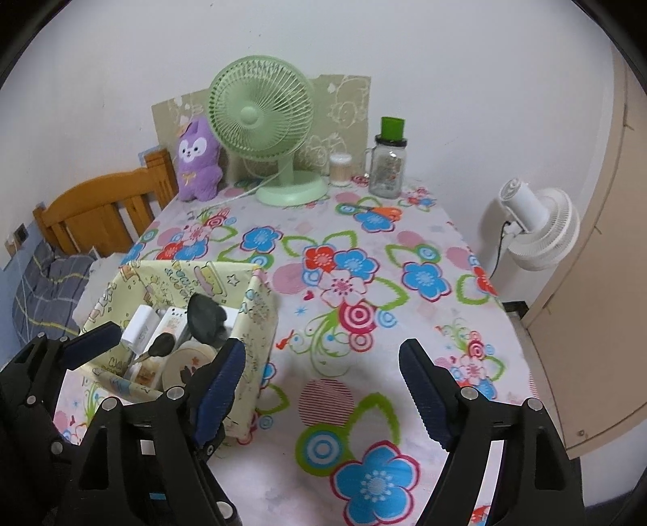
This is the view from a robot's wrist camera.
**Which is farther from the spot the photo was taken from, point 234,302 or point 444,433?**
point 234,302

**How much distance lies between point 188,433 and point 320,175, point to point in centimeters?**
about 61.6 cm

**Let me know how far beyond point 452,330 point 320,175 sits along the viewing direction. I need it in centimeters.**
about 30.2 cm

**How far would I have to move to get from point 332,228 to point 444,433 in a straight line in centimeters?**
about 42.0 cm

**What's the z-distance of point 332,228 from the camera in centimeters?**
about 45.7 cm

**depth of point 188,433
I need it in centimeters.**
about 5.7 cm

